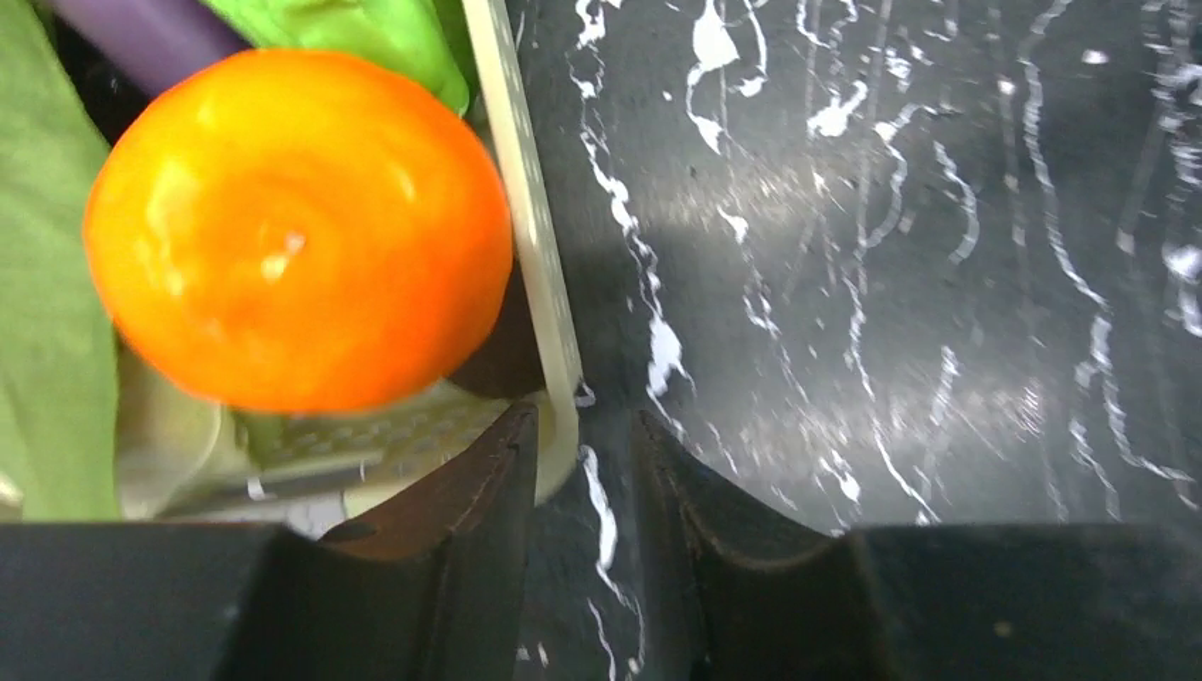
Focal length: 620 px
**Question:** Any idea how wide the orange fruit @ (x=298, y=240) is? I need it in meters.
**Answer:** 0.082 m

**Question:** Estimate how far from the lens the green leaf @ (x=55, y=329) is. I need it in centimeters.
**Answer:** 13.2 cm

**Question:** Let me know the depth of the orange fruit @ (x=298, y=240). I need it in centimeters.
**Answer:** 11.6 cm

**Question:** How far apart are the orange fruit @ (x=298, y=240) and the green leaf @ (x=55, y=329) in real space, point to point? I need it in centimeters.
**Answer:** 6.5 cm

